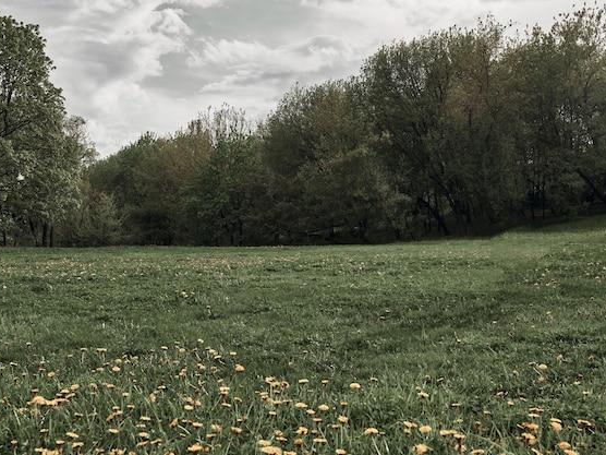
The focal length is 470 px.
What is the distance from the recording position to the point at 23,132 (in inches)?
1163

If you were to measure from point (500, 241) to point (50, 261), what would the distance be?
21.7 meters

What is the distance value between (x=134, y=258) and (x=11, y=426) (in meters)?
16.8

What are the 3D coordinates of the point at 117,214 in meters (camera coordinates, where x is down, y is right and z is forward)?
(-1.38, -19.62, 49.20)

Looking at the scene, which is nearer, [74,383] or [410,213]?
[74,383]

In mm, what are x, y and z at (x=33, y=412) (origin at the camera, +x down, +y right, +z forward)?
(1417, -2063, 3548)

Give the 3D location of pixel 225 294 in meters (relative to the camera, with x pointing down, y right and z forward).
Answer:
(1.55, -1.82, 10.95)

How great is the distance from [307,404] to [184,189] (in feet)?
139

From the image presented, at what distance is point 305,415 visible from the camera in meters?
3.84

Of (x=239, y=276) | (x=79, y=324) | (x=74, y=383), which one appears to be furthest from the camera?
(x=239, y=276)

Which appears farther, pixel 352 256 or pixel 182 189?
pixel 182 189

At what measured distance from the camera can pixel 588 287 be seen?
997 centimetres

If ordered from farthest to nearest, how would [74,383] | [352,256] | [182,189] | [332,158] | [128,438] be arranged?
1. [182,189]
2. [332,158]
3. [352,256]
4. [74,383]
5. [128,438]

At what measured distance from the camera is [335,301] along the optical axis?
32.6ft

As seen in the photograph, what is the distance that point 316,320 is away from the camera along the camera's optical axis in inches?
337

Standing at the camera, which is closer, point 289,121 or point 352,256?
point 352,256

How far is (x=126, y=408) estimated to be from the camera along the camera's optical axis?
3893 mm

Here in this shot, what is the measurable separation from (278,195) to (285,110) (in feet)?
25.5

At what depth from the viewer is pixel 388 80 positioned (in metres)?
40.1

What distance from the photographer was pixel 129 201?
55578 mm

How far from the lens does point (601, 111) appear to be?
118 feet

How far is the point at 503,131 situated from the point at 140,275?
32816mm

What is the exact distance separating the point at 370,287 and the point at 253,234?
33.1m
